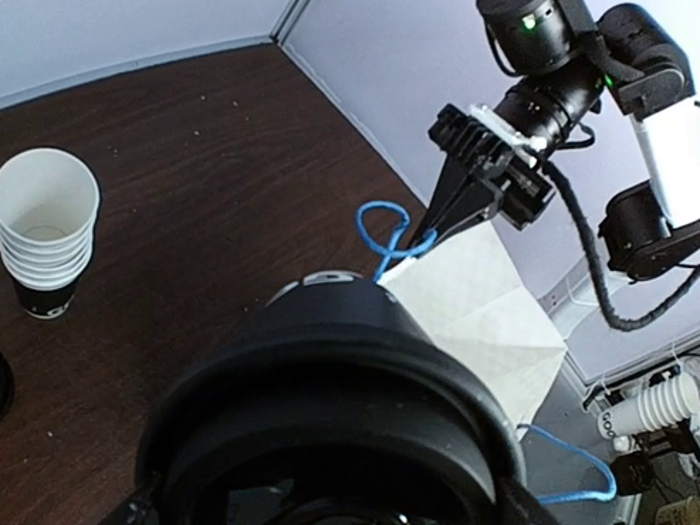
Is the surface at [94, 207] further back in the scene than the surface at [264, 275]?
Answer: nope
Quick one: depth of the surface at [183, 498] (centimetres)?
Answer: 7.8 cm
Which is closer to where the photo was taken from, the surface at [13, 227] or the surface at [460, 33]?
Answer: the surface at [13, 227]
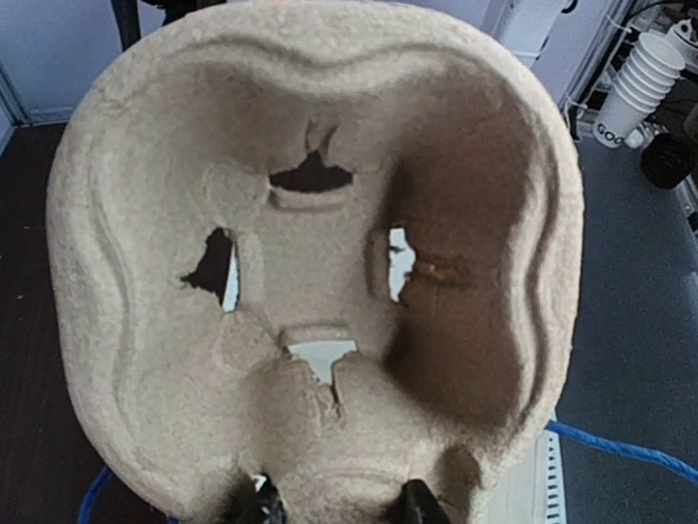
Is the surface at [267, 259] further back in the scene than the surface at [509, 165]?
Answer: yep
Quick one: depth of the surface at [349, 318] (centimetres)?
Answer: 12.1 cm
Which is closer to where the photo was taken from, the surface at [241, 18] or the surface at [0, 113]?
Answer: the surface at [241, 18]
